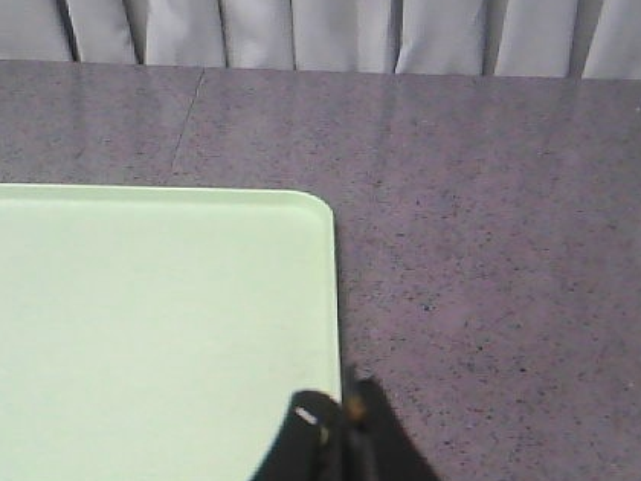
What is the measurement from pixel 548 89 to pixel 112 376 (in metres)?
0.517

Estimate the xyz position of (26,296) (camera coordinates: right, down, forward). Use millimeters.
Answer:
(-176, 34, 453)

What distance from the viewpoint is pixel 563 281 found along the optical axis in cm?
49.1

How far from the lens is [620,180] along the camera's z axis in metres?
0.595

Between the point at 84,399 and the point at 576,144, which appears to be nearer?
the point at 84,399

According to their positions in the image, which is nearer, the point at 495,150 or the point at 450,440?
the point at 450,440

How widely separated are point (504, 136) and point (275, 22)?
249 mm

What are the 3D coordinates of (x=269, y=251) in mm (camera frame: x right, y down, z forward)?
(-34, 7, 501)

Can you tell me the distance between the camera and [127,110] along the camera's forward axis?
2.199ft

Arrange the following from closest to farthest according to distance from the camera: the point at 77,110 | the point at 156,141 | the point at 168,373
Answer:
the point at 168,373 → the point at 156,141 → the point at 77,110

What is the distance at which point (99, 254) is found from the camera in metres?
0.491

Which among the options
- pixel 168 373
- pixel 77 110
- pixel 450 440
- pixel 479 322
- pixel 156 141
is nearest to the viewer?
pixel 450 440

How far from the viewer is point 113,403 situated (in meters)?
0.392

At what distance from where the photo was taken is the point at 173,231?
0.515 meters

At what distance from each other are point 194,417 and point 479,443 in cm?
14.6

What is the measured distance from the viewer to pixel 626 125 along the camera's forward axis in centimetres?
67.5

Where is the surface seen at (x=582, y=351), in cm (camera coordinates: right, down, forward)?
(15.2, 6.5, 43.8)

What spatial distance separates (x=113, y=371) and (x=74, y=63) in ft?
1.435

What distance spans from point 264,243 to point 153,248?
74 mm

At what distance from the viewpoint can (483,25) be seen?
72.5cm

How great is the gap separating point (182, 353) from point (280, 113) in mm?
310

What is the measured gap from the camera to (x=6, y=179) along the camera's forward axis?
0.567 m

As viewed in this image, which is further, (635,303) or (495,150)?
(495,150)
